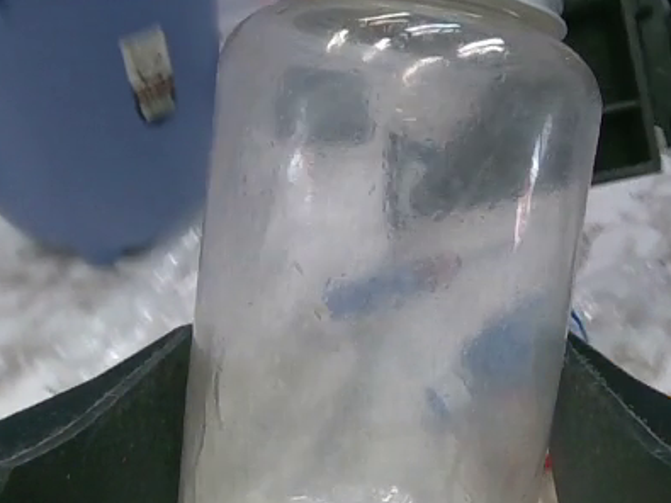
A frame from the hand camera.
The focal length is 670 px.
> what is distance of the point at (260, 102) to the camera
Use centimeters.
About 10.8 centimetres
> Please determine how far apart the bottle @ (388, 301) and the blue bin @ (39, 29) are. Use centimeters.
About 38.2 centimetres
> what is the distance from camera to the blue bin @ (39, 29) minus the distance to the bottle @ (388, 301)
Use centimeters.
About 30.6 centimetres
> Is the separation between the point at (58, 328) and the camera under 87 centimetres?
Yes
> Say how far the point at (58, 328) is from the point at (260, 102). Use centimeters.
About 48.0 centimetres
> From where the camera stands, is the point at (157, 46) or the point at (354, 48) closer?
The point at (354, 48)
